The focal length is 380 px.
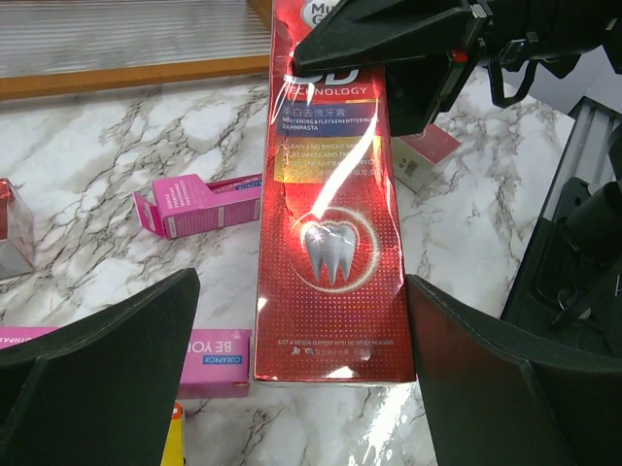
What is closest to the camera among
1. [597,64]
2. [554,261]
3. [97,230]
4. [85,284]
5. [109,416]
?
[109,416]

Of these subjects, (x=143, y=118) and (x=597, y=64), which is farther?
(x=597, y=64)

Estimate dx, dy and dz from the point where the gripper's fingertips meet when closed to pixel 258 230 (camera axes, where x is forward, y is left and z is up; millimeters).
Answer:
(175, 41, 25)

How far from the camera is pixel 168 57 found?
0.436m

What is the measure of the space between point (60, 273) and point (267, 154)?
0.666 ft

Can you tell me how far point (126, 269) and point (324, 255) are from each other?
199 mm

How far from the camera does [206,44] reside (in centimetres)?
46.7

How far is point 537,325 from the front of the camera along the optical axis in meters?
0.324

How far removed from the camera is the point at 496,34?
0.213m

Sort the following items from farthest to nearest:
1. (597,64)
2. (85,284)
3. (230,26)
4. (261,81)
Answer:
1. (597,64)
2. (230,26)
3. (261,81)
4. (85,284)

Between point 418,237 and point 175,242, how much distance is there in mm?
214

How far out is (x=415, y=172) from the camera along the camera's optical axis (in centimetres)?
37.3

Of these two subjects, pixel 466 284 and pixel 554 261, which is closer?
pixel 466 284

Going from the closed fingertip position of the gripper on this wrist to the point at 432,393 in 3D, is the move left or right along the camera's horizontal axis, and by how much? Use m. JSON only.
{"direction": "right", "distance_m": 0.042}

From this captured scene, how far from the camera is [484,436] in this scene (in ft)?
0.265

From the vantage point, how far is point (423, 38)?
0.576 feet

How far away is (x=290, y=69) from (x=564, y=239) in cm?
33.8

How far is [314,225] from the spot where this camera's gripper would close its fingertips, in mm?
24

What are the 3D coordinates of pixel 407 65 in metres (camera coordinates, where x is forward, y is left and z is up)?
(0.222, -0.055, 0.101)

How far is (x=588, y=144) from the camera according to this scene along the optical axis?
508 mm

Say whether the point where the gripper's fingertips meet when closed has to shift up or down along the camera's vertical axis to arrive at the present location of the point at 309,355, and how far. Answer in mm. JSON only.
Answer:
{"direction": "down", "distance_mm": 21}

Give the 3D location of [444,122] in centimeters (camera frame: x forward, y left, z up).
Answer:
(47.2, -16.3, 14.3)

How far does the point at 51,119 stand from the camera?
1.143 feet

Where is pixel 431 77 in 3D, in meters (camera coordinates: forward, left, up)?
(0.210, -0.065, 0.089)

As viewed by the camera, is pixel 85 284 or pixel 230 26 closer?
pixel 85 284

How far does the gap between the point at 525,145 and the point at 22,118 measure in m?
0.550

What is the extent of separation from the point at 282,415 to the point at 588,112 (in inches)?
24.13
